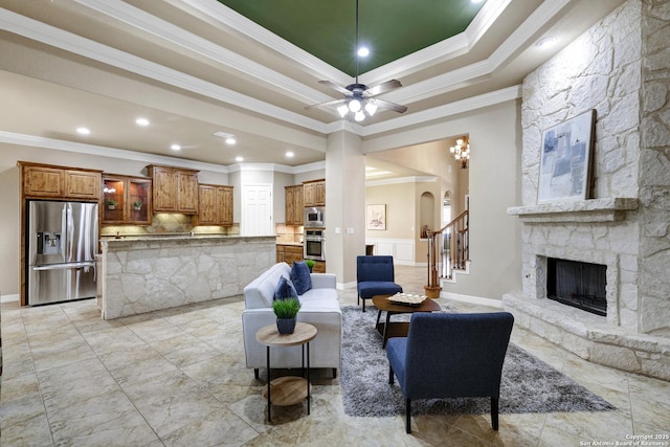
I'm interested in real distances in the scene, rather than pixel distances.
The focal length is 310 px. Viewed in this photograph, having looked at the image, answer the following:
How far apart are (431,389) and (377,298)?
1671 millimetres

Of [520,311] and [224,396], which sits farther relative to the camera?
[520,311]

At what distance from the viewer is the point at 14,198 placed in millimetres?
5504

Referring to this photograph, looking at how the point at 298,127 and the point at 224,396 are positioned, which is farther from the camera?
the point at 298,127

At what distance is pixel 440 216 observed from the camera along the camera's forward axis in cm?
1034

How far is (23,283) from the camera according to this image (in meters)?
5.09

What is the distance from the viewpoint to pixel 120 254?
4.46m

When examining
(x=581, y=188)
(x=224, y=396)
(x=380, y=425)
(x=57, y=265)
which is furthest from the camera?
(x=57, y=265)

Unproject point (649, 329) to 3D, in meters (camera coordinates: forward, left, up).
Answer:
(2.80, -2.89, -0.97)

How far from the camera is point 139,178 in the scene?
6879 millimetres

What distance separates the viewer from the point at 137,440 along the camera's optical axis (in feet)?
6.40

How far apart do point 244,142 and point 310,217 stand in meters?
2.67

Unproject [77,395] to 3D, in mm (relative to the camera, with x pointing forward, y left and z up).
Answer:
(2473, 2078, -1388)

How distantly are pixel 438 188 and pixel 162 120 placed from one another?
8.29m

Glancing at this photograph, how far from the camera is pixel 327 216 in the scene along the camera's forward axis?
21.5ft

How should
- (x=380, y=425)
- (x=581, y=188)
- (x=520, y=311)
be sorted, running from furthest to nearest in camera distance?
(x=520, y=311)
(x=581, y=188)
(x=380, y=425)

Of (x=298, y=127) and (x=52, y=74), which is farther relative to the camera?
(x=298, y=127)

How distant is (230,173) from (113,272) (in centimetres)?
484

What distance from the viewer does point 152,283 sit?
15.6 feet

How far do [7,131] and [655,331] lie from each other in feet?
30.6

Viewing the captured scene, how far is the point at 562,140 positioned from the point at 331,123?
13.2 feet

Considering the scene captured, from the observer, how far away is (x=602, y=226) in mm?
3197

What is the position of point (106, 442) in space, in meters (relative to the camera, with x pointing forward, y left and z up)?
(1.93, 1.44, -1.38)
